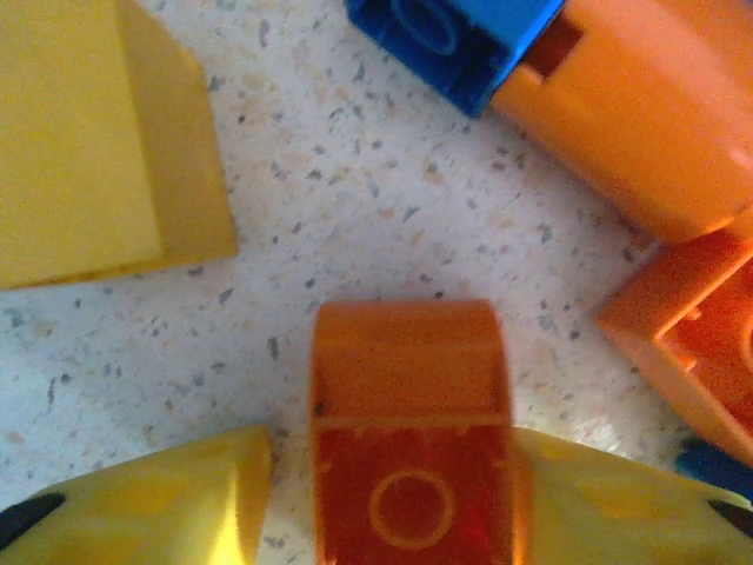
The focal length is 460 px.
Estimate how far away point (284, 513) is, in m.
0.096
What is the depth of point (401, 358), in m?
0.075
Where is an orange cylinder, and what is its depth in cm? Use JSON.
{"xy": [641, 102], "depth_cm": 6.2}
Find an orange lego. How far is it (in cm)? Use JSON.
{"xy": [412, 403], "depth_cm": 7.4}
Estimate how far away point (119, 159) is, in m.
0.060
